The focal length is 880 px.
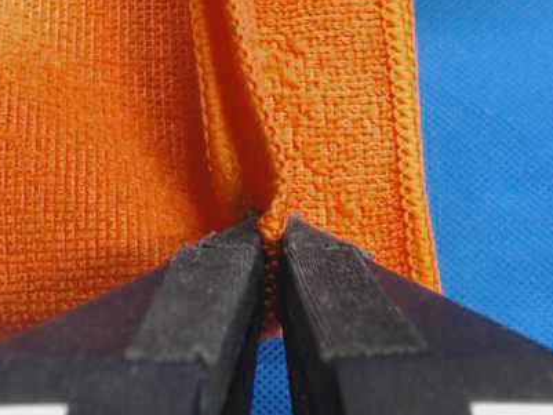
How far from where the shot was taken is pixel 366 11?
0.188 metres

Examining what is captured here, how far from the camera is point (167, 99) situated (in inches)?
7.22

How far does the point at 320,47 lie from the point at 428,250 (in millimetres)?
49

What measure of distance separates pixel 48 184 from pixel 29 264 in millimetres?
17

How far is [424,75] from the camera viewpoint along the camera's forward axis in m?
0.206

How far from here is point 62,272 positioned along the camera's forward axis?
0.568ft

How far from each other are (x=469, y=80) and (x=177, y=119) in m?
0.070

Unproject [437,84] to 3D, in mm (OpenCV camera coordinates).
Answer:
(37, -29, 205)

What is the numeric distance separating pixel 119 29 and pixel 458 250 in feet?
0.289

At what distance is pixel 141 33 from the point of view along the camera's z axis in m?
0.187

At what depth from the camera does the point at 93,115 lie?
0.596 feet

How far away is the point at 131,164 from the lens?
17.9 centimetres

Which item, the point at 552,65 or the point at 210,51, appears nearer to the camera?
the point at 210,51

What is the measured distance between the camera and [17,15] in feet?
0.611

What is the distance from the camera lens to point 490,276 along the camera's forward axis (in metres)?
0.193

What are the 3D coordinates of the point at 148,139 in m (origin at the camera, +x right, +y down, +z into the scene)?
(-0.027, -0.014, 0.182)

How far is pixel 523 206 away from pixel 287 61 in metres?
0.062

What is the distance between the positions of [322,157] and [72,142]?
5.2 cm

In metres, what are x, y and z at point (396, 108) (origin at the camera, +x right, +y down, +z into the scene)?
(0.025, -0.020, 0.181)
